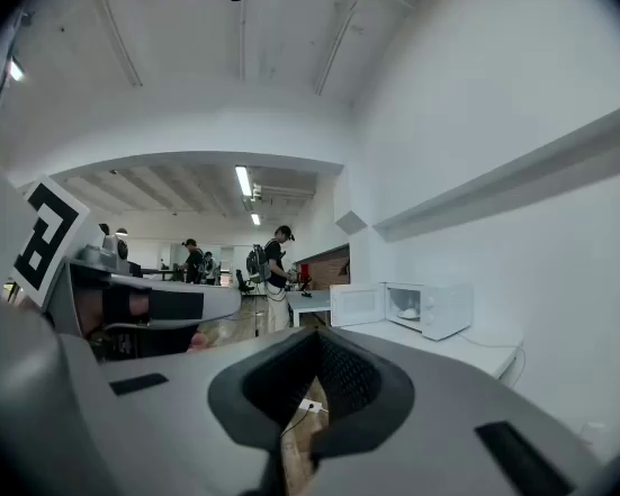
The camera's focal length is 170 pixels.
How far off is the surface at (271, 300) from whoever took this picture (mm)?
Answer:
1995 mm
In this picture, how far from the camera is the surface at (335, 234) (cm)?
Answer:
241.5 cm
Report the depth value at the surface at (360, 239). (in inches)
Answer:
61.9 in
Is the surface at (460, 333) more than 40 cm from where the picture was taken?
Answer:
yep
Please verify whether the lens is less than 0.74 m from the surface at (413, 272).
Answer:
nope
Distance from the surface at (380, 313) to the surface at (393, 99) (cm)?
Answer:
163.4 cm
